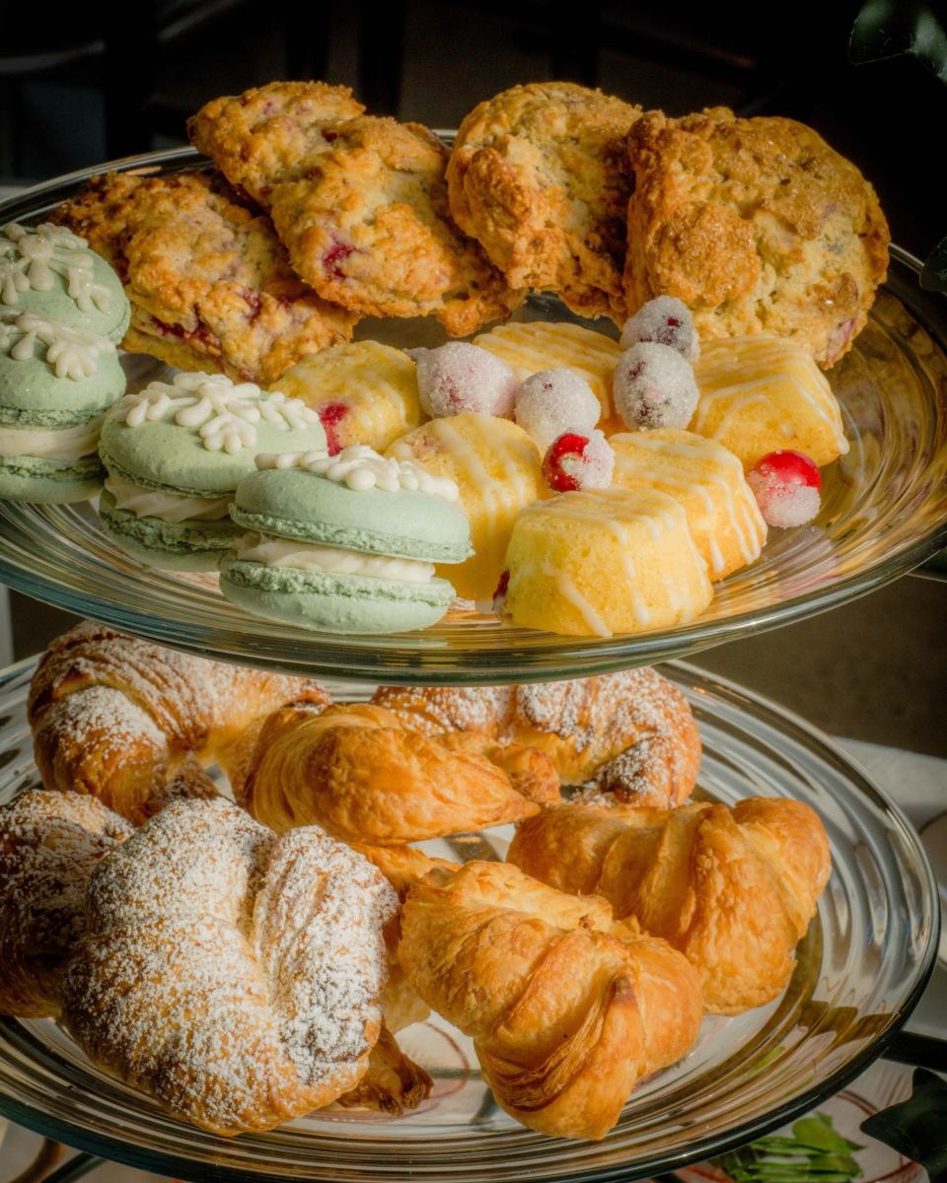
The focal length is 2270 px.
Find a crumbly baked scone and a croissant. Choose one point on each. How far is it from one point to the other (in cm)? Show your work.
Crumbly baked scone: pixel (356, 206), depth ≈ 55.2 cm
Croissant: pixel (231, 968), depth ≈ 44.5 cm
Difference across the image ≈ 16.8 cm
Depth difference = 55.2 − 44.5 = 10.7 cm
Distance = √(difference across the image² + depth difference²) = √(16.8² + 10.7²) = 19.9 cm
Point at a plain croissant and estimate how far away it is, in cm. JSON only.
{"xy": [387, 777], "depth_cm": 48.6}
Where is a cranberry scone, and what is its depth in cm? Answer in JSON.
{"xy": [203, 274], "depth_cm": 55.6}
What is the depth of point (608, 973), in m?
0.44
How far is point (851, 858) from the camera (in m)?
0.53
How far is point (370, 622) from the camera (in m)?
0.42
